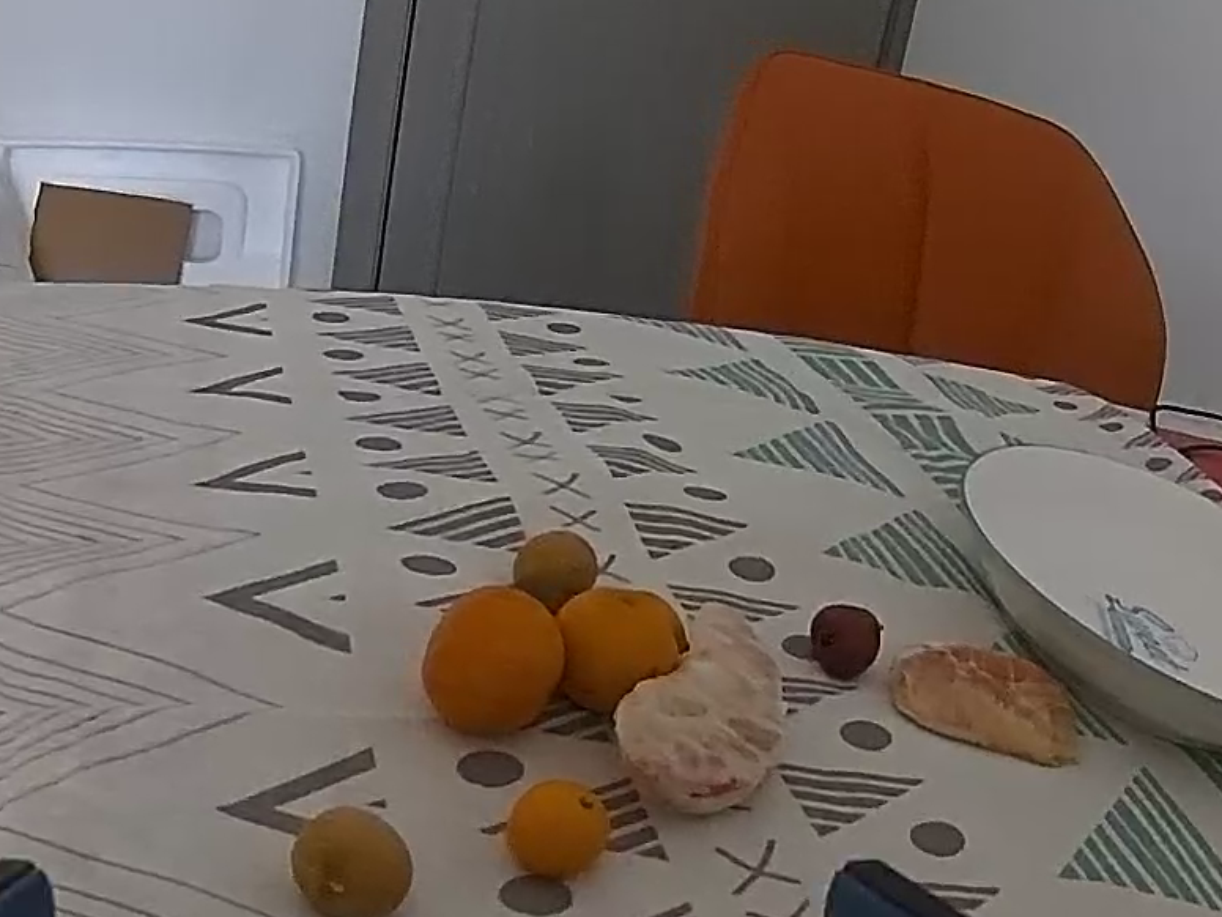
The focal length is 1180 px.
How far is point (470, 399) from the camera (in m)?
0.52
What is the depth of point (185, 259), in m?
1.73
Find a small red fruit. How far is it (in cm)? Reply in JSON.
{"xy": [844, 640], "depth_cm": 37.5}
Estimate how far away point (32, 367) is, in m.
0.50
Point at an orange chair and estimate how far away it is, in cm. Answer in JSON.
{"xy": [923, 235], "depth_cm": 92.5}
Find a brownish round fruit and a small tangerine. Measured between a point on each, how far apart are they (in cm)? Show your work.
Brownish round fruit: pixel (351, 868), depth ≈ 25.7 cm
Small tangerine: pixel (556, 829), depth ≈ 28.0 cm
Difference across the image ≈ 4.8 cm
Depth difference = 28.0 - 25.7 = 2.3 cm
Total distance = √(difference across the image² + depth difference²) = √(4.8² + 2.3²) = 5.3 cm
